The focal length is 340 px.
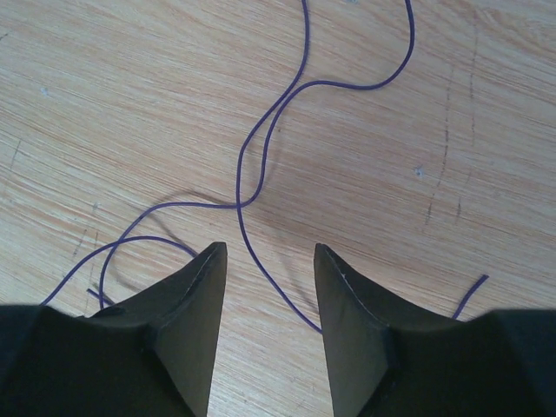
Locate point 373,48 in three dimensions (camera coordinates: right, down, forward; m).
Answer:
(0.045, -0.078, 0.162)

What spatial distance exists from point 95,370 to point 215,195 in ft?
0.438

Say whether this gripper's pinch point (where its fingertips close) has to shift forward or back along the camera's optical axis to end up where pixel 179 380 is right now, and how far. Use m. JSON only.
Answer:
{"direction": "back", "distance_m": 0.072}

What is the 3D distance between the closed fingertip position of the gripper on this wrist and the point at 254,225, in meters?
0.029

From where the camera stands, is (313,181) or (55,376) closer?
(55,376)

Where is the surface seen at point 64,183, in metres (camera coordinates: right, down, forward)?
(-0.121, -0.015, 0.190)

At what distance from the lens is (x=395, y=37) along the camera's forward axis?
16.1 cm

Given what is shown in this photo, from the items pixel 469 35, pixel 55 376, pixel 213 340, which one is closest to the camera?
pixel 55 376

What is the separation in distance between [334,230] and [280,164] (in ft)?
0.140

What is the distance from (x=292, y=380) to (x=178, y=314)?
0.122 meters

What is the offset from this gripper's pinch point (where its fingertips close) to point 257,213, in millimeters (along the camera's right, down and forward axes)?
(-6, -17, 25)

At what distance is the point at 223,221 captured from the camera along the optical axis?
17.7cm

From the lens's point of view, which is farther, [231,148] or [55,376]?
[231,148]

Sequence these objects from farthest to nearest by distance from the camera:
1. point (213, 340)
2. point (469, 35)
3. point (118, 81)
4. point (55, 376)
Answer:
point (118, 81) → point (469, 35) → point (213, 340) → point (55, 376)

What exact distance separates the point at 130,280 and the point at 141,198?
45mm

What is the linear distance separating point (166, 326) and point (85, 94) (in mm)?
171

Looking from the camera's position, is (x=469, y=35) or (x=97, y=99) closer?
(x=469, y=35)

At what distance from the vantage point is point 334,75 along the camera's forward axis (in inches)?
6.53

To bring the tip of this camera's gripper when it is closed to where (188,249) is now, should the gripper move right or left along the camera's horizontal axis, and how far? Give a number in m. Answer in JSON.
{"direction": "left", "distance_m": 0.043}

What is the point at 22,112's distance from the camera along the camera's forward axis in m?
0.193

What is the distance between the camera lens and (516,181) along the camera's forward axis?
15.5 centimetres

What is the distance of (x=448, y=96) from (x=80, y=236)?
0.205 m

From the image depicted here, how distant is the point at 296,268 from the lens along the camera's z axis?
0.172 m

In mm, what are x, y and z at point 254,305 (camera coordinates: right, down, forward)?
(-13, 49, 176)

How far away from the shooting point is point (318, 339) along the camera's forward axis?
0.564ft

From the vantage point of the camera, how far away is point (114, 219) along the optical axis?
18.7cm

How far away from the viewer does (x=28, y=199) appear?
0.194 meters
